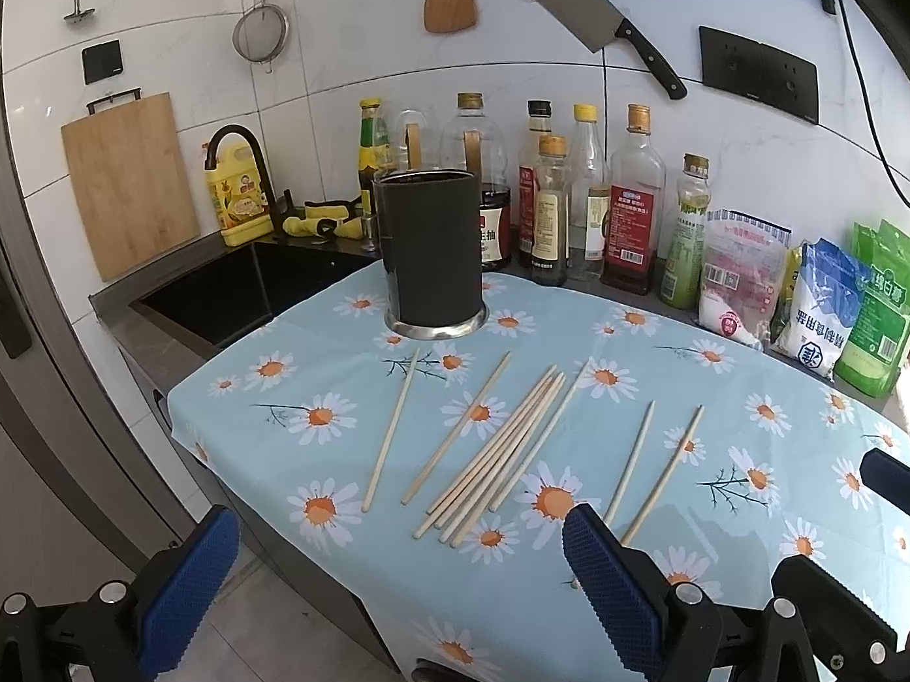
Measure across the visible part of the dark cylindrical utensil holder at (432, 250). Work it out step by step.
Actual size ≈ 10.2 cm
Edges: (381, 258), (481, 250)
Size in pixels = sqrt((481 - 381)^2 + (258 - 250)^2) = 100 px
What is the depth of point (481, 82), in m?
0.467
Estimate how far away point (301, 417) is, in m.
0.345
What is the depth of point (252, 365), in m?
0.419
